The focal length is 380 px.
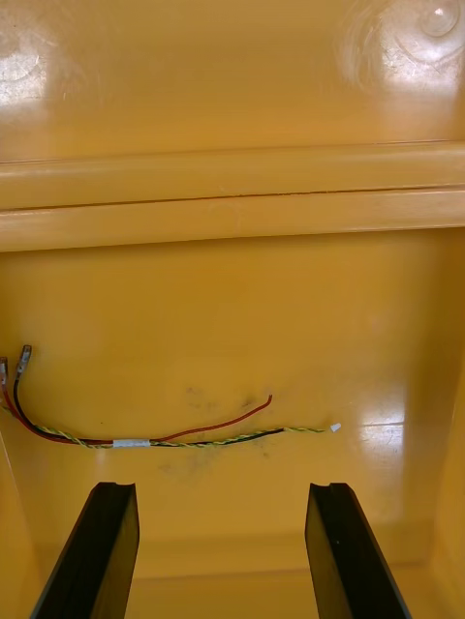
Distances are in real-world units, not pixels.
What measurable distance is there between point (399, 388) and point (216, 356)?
121 mm

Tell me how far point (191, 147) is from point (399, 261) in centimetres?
13.2

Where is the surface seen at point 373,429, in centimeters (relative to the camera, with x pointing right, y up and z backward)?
(10.0, -8.1, -25.5)

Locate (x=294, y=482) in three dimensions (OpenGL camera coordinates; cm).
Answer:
(4.9, -12.1, -26.6)

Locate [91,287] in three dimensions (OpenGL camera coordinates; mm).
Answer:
(-75, 12, -215)

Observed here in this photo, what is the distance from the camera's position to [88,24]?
175 millimetres

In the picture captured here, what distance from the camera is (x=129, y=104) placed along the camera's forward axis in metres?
0.186

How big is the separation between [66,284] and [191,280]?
70mm

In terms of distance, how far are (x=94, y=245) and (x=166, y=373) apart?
11.0 cm

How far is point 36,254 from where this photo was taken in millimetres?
208

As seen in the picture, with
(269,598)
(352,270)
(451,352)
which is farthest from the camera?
(269,598)

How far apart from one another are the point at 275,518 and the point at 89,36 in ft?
1.031

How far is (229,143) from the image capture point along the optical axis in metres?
0.194

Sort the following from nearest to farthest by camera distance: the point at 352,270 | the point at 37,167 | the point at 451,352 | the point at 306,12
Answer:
the point at 37,167 → the point at 306,12 → the point at 352,270 → the point at 451,352

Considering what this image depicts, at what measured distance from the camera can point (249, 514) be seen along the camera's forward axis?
0.274 meters

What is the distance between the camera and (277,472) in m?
0.263

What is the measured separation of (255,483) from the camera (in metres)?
0.265

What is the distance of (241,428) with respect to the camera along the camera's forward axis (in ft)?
0.820

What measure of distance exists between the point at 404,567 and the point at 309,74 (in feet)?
1.156

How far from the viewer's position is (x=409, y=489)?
27.4 cm

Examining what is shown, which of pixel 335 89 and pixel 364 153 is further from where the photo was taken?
pixel 335 89

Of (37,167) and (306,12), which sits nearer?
(37,167)
